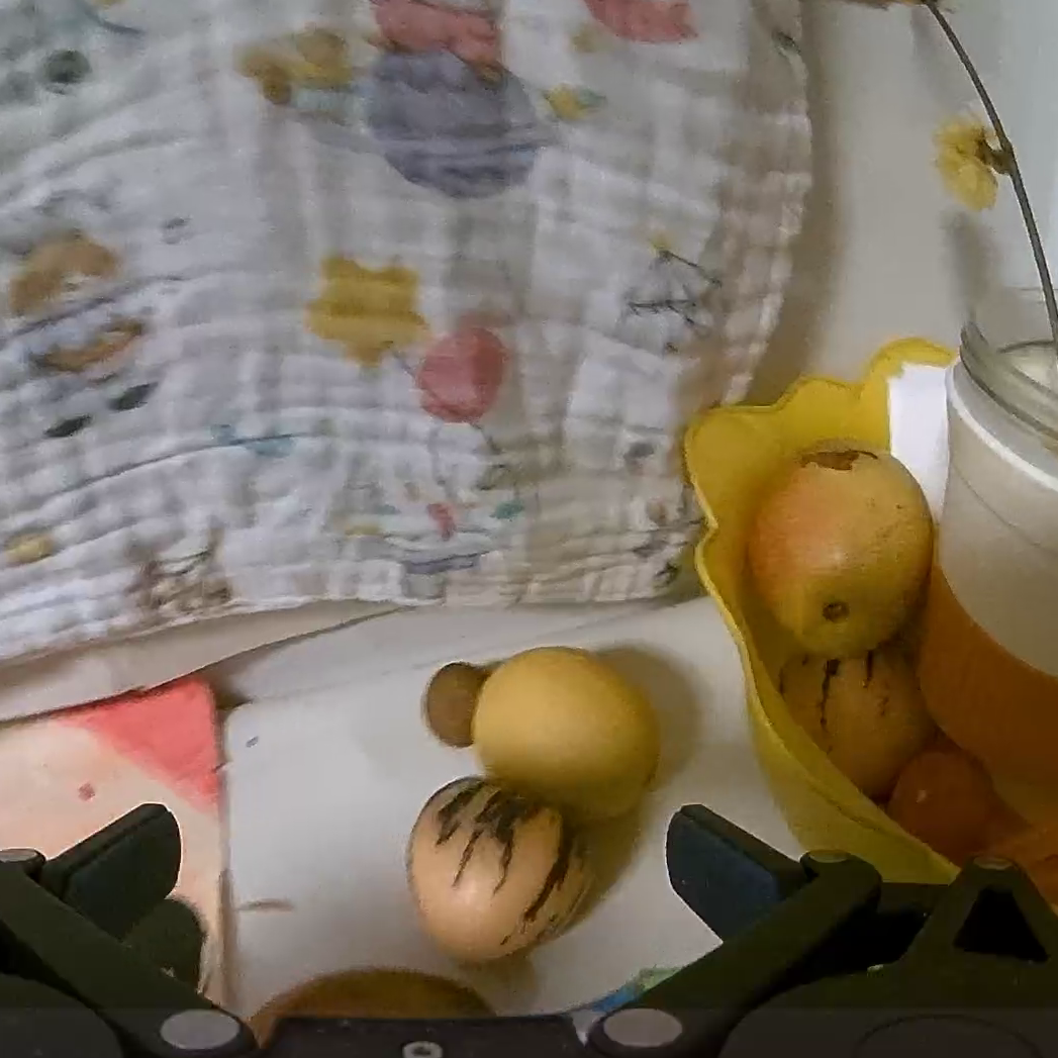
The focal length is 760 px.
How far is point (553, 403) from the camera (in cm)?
19.5
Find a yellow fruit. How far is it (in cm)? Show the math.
Pixel: (567, 731)
Opposite edges: (479, 692), (658, 767)
Size in the image = √((658 - 479)² + (767 - 692)²) = 194 px
Real size ≈ 5.9 cm
Depth = focal length × real size / size in the image = 760 × 5.9 / 194 = 23.1 cm
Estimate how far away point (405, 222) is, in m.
0.155
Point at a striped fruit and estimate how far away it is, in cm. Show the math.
Pixel: (496, 873)
Opposite edges: (411, 895), (577, 836)
Size in the image = √((577 - 411)² + (895 - 836)²) = 176 px
Real size ≈ 4.8 cm
Depth = focal length × real size / size in the image = 760 × 4.8 / 176 = 20.7 cm
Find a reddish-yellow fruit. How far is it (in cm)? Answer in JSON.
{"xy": [838, 550], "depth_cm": 17.2}
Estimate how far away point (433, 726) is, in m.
0.274
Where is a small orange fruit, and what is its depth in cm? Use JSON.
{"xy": [939, 793], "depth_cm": 16.2}
